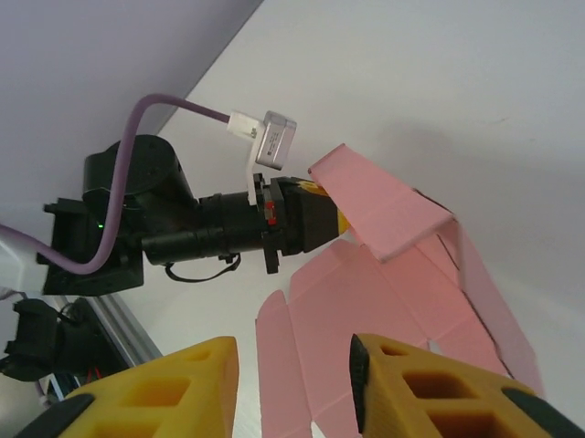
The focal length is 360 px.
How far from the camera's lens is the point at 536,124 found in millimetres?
385

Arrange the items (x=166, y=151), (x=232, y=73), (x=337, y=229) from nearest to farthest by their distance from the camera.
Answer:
(x=166, y=151) < (x=337, y=229) < (x=232, y=73)

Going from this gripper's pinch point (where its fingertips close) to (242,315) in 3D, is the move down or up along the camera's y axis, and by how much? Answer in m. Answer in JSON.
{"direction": "down", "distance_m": 0.084}

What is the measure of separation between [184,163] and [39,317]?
30.1 cm

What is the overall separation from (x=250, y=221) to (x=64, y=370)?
37.4cm

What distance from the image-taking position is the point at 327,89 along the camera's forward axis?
535 millimetres

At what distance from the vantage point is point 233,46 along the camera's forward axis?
27.01 inches

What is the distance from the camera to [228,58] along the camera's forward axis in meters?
0.676

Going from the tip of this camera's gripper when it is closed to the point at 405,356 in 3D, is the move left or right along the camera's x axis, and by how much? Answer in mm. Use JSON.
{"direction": "right", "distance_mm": 23}

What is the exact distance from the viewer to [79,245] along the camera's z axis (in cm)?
28.8

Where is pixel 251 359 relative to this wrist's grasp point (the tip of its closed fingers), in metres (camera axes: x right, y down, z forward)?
(-0.050, 0.128, 0.319)

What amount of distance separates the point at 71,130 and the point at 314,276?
0.508 meters

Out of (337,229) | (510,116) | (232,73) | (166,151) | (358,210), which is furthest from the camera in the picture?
(232,73)

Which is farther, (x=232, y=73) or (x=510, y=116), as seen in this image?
(x=232, y=73)

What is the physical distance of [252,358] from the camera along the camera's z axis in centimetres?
41.3

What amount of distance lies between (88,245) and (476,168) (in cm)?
39.2

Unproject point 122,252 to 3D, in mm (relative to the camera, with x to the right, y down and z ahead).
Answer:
(-139, 28, 288)

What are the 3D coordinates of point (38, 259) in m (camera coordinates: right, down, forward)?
(-0.194, 0.031, 0.269)

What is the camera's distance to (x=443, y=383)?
72 millimetres

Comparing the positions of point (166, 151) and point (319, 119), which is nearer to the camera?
point (166, 151)

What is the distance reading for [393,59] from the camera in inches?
19.89

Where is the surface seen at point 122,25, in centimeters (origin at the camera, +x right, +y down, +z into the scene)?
(-28.4, -32.0, 58.4)

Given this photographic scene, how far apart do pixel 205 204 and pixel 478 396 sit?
270 mm

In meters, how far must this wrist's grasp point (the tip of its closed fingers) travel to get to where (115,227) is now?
0.197

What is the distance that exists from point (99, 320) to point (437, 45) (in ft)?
2.060

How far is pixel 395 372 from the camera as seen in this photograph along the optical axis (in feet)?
0.231

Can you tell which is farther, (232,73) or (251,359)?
(232,73)
